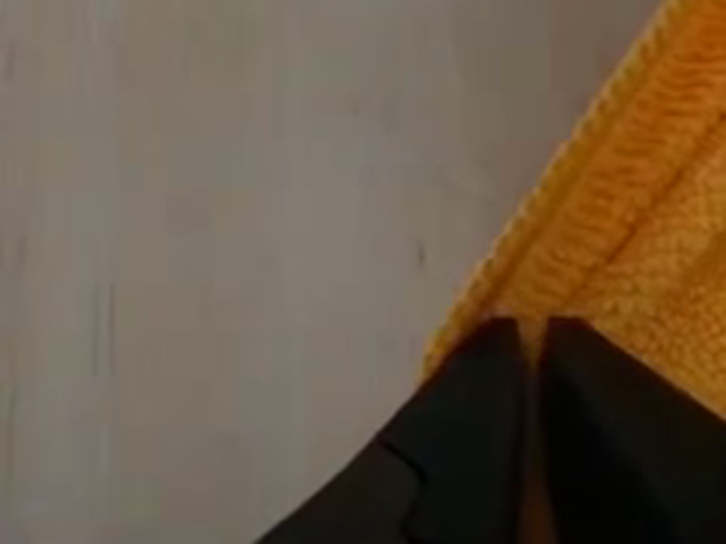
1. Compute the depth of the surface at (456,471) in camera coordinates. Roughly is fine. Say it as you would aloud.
Seventy millimetres.
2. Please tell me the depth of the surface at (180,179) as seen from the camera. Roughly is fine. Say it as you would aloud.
One hundred twelve millimetres.
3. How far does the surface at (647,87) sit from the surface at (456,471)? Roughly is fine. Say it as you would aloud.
Fifty-five millimetres.
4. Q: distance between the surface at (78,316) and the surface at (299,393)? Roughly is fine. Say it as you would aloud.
Twenty-six millimetres.
